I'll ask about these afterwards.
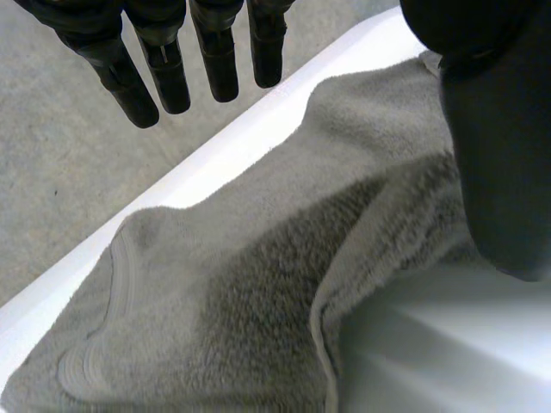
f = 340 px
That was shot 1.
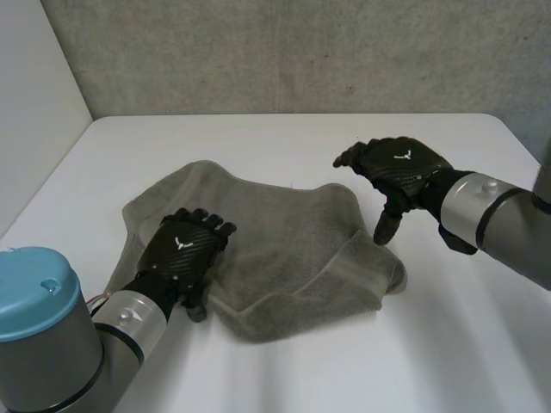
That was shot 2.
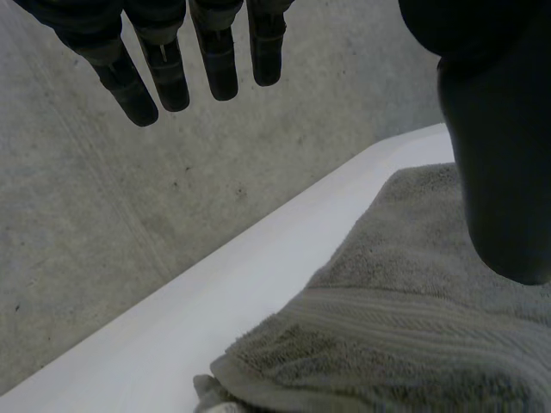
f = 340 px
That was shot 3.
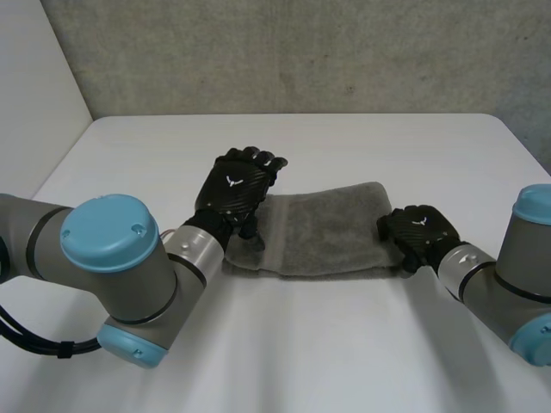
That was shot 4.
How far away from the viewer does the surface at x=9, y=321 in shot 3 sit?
19.7 inches
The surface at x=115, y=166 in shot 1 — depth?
26.2 inches
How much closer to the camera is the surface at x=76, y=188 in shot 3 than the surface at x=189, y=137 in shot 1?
7.2 inches
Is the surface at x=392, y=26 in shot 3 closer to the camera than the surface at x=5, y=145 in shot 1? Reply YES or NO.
NO
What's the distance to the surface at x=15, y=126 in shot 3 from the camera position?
20.4 inches
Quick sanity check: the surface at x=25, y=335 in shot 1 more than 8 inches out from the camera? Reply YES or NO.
YES
